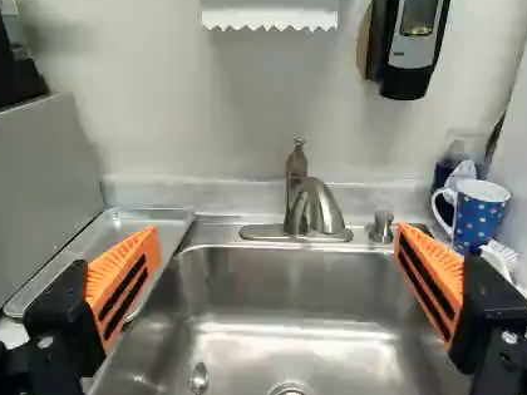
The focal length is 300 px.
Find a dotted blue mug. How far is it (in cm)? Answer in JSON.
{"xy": [482, 201], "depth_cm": 57.3}
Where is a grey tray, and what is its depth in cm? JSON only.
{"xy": [117, 223], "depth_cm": 75.1}
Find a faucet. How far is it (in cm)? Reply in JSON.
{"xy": [318, 220], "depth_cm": 44.9}
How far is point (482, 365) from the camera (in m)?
0.095
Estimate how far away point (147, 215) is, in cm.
76.1
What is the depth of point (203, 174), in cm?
77.2
